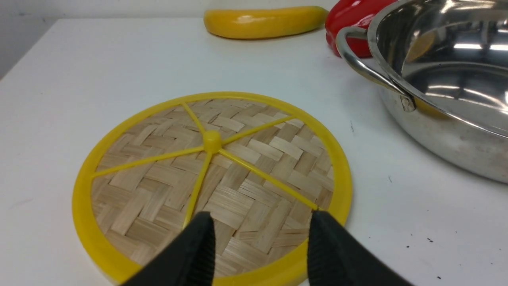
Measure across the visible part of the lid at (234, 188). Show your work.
Physical span ≈ 21.3 cm
Edge pixels: (75, 188), (351, 188)
Span in pixels = 351 − 75 = 276 px
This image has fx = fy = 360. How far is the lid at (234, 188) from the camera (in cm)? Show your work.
Distance from the camera = focal length × physical span / span in pixels = 360 × 21.3 / 276 = 27.8 cm
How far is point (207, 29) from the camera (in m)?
0.508
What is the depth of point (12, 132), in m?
0.351
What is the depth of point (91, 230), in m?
0.249
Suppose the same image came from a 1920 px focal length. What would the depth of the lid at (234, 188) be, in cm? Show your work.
Distance from the camera = focal length × physical span / span in pixels = 1920 × 21.3 / 276 = 148.2 cm
